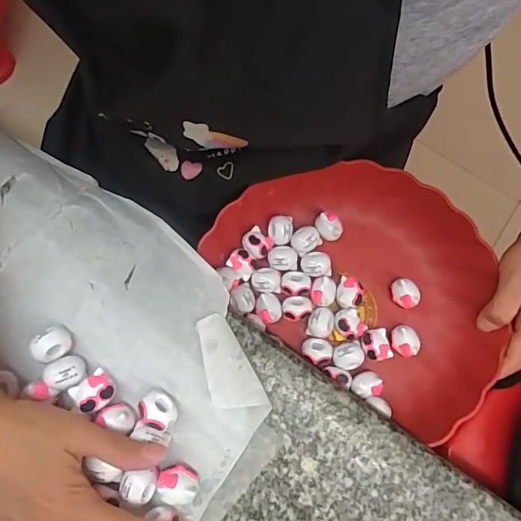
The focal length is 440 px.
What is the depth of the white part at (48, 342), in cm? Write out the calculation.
Edge pixels: (32, 357), (70, 332)
Real span: about 3.0 cm
Span in the image = sqrt((70 - 32)^2 + (357 - 332)^2) = 45 px
Distance = focal length * real span / span in the image = 440 * 3.0 / 45 = 29.3 cm
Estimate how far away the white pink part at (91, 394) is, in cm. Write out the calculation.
Edge pixels: (72, 408), (112, 378)
Real span: about 3.2 cm
Span in the image = sqrt((112 - 72)^2 + (408 - 378)^2) = 50 px
Distance = focal length * real span / span in the image = 440 * 3.2 / 50 = 28.2 cm
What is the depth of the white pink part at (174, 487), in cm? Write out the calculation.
Edge pixels: (156, 483), (199, 483)
Real span: about 2.7 cm
Span in the image = 199 - 156 = 43 px
Distance = focal length * real span / span in the image = 440 * 2.7 / 43 = 27.6 cm
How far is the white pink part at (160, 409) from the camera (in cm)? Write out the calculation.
Edge pixels: (159, 388), (159, 430)
Real span: about 2.7 cm
Span in the image = 430 - 388 = 42 px
Distance = focal length * real span / span in the image = 440 * 2.7 / 42 = 28.3 cm
